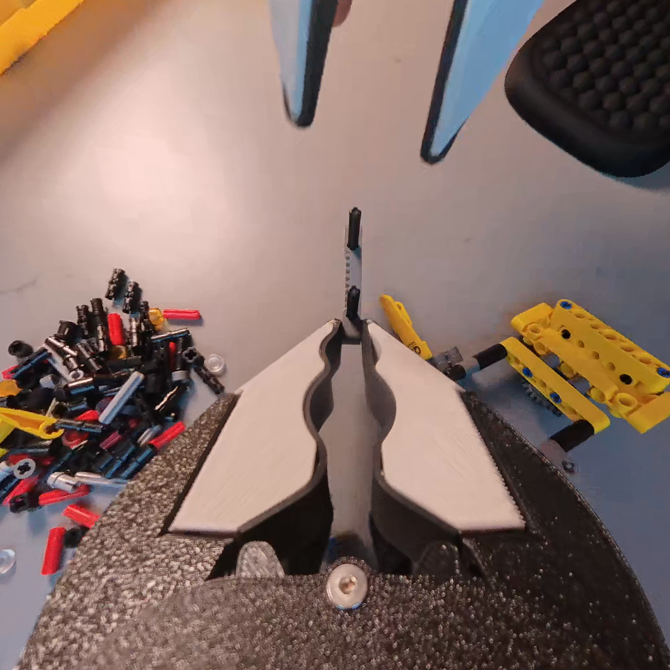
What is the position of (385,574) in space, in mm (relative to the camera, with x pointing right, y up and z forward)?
(22, -100, 137)

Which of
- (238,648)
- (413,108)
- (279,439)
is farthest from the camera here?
(413,108)

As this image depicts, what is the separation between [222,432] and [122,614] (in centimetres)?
3.8

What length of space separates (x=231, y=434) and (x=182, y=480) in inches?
0.58

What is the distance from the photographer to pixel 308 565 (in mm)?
137

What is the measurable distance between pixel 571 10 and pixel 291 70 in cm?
30.3

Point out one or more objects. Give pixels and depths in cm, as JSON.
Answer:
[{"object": "thin grey toothed strip", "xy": [353, 272], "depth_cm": 14.8}, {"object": "grey counter", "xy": [165, 197], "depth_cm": 20.5}]

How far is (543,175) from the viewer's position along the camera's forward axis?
0.743 ft

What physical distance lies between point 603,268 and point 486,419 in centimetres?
17.8

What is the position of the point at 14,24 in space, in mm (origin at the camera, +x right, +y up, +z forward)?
(-173, 167, 222)

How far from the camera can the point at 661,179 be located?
231 millimetres

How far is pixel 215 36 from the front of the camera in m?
0.257

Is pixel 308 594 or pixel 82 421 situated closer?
pixel 308 594

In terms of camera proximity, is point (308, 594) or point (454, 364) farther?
point (454, 364)

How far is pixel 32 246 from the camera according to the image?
18.9 centimetres

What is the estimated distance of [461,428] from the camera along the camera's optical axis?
0.082 m

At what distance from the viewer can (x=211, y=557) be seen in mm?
58

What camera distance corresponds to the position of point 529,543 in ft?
0.185
